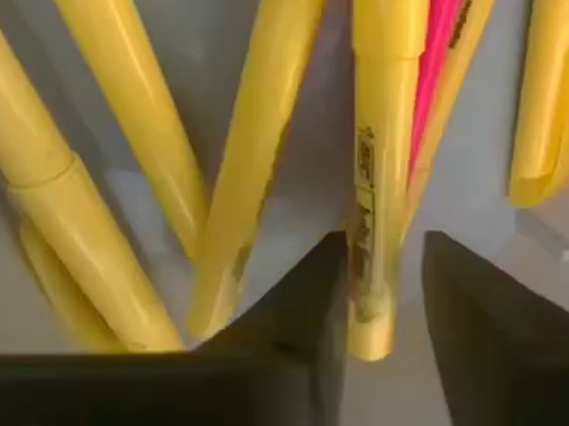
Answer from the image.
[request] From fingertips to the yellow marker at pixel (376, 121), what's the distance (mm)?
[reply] 35
